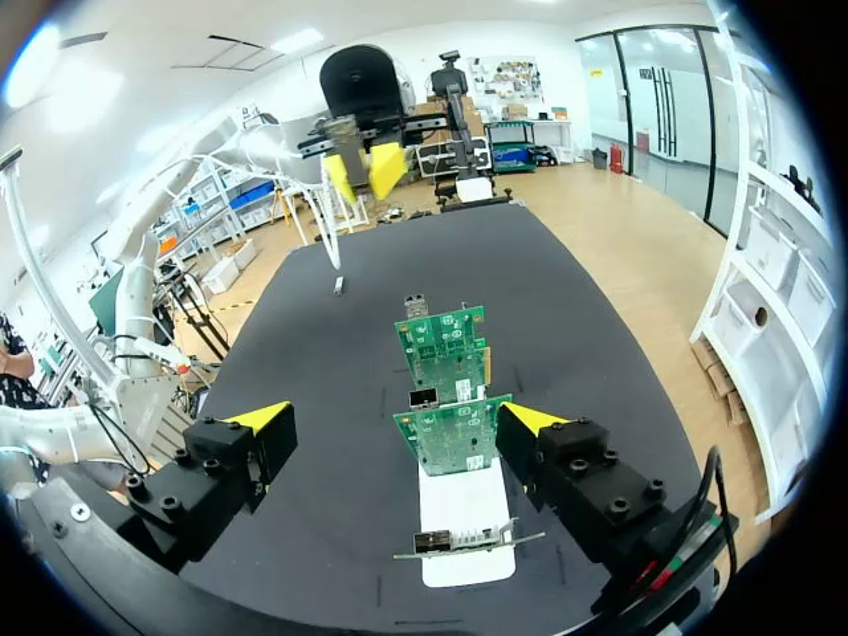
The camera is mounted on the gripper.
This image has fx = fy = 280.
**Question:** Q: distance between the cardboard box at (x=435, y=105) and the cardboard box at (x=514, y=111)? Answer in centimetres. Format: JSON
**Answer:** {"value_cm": 123.8}

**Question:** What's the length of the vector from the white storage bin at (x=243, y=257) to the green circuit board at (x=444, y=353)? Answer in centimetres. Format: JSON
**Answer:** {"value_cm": 345.6}

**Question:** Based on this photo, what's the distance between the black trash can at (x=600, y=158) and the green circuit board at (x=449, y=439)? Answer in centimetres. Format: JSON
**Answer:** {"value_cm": 453.5}

